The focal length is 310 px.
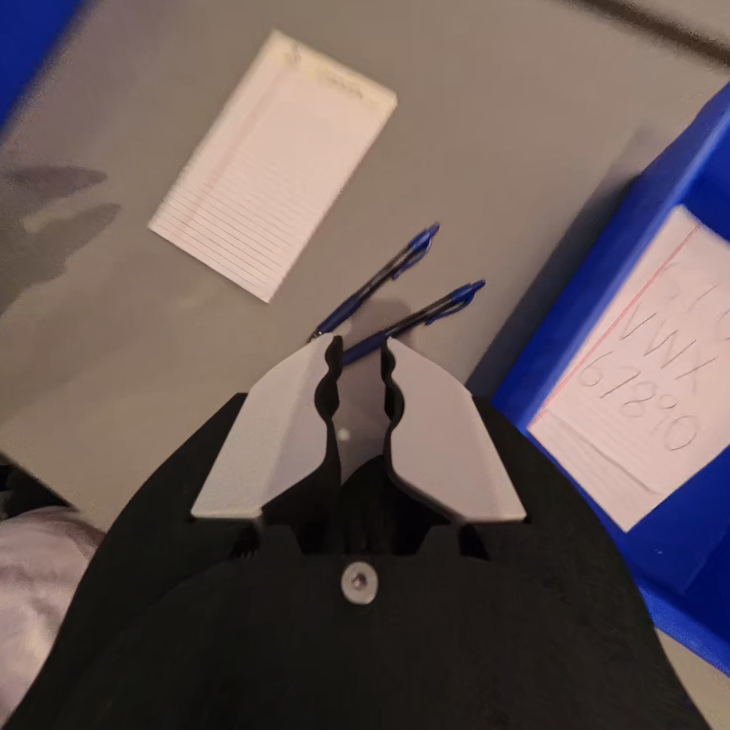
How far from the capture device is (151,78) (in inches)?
11.21

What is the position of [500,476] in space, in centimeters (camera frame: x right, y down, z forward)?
(3.1, 2.5, 7.0)

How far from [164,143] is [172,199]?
54 millimetres

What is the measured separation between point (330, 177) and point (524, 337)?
207 millimetres

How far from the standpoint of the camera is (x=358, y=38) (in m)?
0.273

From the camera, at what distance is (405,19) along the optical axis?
27.1cm

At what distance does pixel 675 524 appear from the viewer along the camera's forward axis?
0.227m

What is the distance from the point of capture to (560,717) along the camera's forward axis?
0.037 meters

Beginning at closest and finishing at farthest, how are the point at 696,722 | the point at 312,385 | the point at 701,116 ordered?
1. the point at 696,722
2. the point at 312,385
3. the point at 701,116

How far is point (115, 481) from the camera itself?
0.860 feet

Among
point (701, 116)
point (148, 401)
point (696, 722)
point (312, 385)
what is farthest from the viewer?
point (148, 401)

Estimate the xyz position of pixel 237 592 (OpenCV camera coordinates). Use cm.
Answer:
(-1.9, 3.4, 4.7)

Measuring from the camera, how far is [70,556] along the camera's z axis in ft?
1.011

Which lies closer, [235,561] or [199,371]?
[235,561]

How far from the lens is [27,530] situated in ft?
1.041

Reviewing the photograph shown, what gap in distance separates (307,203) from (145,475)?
26.7cm

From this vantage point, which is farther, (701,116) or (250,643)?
(701,116)

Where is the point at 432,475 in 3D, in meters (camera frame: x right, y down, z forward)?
(0.015, 0.025, 0.070)

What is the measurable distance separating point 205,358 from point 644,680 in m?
0.284

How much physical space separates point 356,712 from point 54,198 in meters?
0.421

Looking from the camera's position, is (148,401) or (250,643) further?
(148,401)

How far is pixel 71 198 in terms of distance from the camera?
0.282 metres
